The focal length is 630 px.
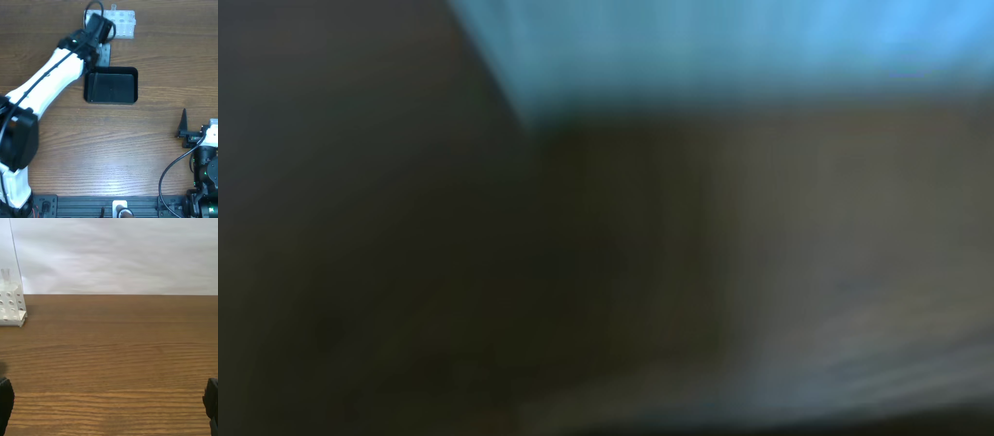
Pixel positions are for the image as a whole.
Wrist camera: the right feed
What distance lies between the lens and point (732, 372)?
200mm

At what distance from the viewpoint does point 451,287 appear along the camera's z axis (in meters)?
0.215

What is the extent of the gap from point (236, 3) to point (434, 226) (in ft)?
0.345

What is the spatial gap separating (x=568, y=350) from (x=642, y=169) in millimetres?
65

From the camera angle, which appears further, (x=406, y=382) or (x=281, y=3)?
(x=281, y=3)

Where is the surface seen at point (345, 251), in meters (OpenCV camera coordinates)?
(-0.085, 0.011, 0.220)

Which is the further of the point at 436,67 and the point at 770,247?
the point at 436,67

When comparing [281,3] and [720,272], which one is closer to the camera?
[720,272]

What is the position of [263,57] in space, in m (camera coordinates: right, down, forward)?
(-0.116, -0.055, 0.235)

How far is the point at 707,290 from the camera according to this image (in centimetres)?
20.6

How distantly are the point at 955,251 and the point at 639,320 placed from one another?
0.110 meters

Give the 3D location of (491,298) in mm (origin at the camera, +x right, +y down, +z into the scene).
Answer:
(-37, 27, 213)

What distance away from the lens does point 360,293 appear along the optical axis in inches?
8.56

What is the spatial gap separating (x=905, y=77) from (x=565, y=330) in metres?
0.146

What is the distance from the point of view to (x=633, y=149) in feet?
0.711

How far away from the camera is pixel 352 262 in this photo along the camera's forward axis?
21.9cm

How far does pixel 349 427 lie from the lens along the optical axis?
0.210m

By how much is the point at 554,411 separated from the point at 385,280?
0.071 m

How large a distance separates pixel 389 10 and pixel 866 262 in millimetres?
186

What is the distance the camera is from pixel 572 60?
22.3 centimetres

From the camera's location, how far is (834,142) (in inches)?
8.27
